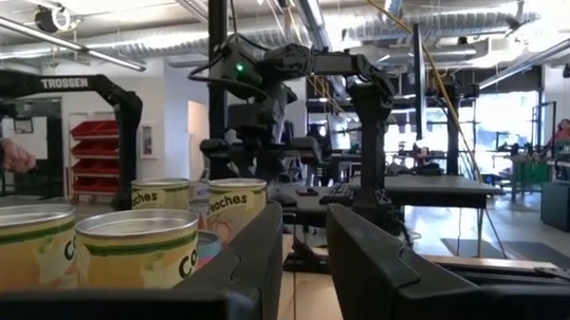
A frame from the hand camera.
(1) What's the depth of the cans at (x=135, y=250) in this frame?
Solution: around 0.17m
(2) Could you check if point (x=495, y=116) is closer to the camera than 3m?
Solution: nope
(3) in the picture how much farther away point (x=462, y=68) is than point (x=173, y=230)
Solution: around 5.57m
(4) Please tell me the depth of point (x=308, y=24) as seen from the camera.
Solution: around 3.58m
